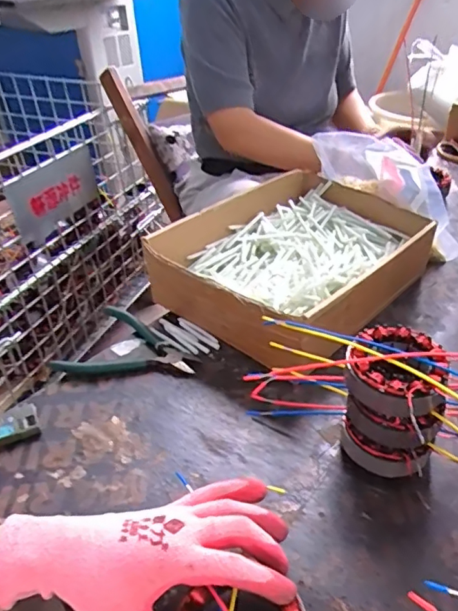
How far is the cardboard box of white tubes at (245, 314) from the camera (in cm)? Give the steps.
Edges: (186, 318), (419, 216)
True span across the line of sight: about 33.5 cm
Span in the image = sqrt((419 - 186)^2 + (318 - 216)^2) = 254 px
Focal length: about 510 px
Depth = focal length * true span / span in the image = 510 * 33.5 / 254 = 67.3 cm
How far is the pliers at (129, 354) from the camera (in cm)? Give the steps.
Edges: (54, 360), (216, 352)
True span across the line of sight: about 18.8 cm
Span in the image = sqrt((216 - 54)^2 + (360 - 352)^2) = 162 px
Depth = focal length * true span / span in the image = 510 * 18.8 / 162 = 59.2 cm
